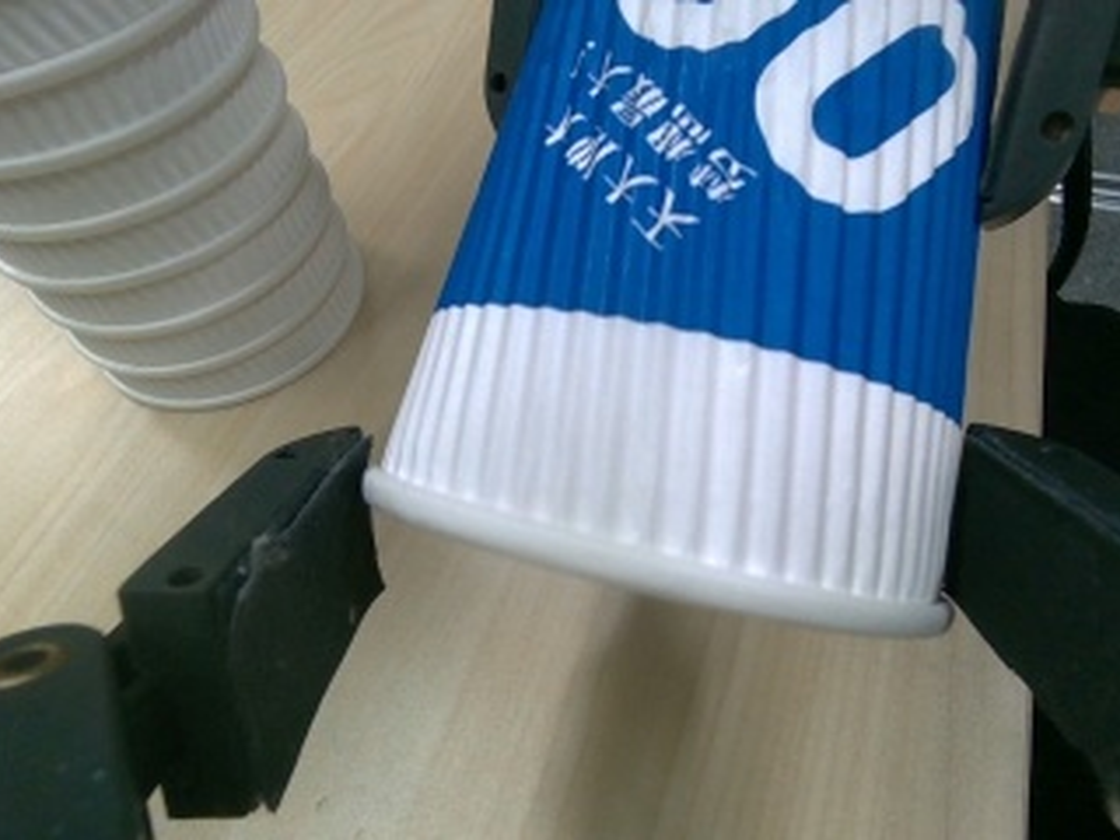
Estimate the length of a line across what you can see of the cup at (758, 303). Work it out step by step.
Physical span ~ 5.7 cm
Opposite edges: (451, 279), (967, 320)
Apparent span = sqrt((967 - 451)**2 + (320 - 279)**2) = 518 px
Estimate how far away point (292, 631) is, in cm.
7.5
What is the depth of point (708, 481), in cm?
7.2
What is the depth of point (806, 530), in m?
0.073
